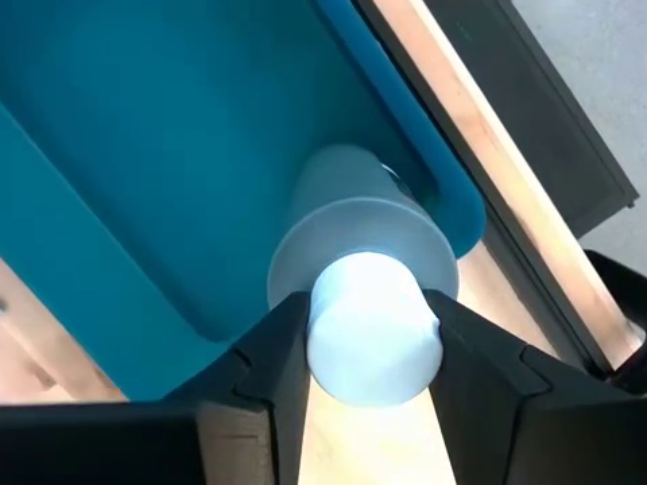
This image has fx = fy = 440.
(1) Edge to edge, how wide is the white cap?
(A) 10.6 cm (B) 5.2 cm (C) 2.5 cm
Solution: C
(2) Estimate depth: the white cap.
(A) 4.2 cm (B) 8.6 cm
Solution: B
